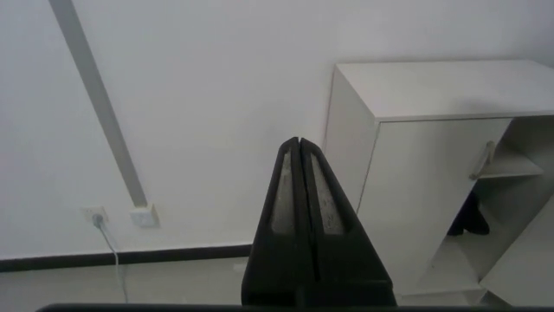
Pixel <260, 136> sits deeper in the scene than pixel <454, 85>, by 197 mm.
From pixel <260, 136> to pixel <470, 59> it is 507 mm.
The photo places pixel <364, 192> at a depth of 503 mm.
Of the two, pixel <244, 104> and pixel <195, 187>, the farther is pixel <195, 187>.
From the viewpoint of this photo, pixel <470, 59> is 640 mm away.
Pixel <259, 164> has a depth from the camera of 749 mm.
